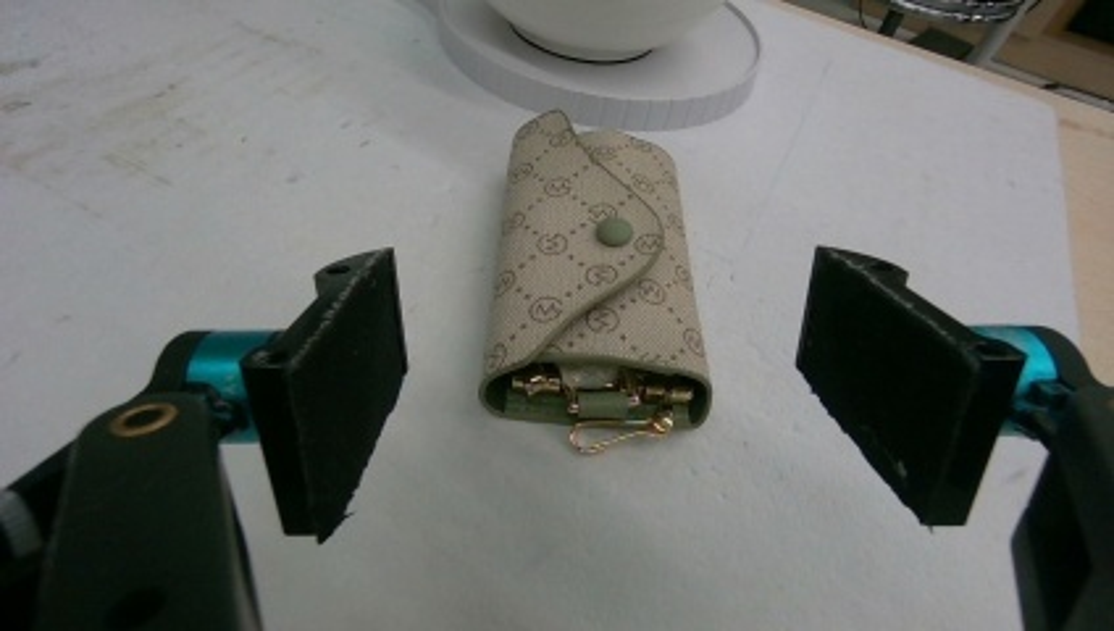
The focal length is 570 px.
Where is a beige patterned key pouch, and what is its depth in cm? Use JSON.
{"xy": [597, 364], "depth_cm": 14.1}
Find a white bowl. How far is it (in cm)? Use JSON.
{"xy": [587, 30], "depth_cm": 23.3}
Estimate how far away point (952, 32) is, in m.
1.94
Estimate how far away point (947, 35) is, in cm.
191.8
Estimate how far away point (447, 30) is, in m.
0.26
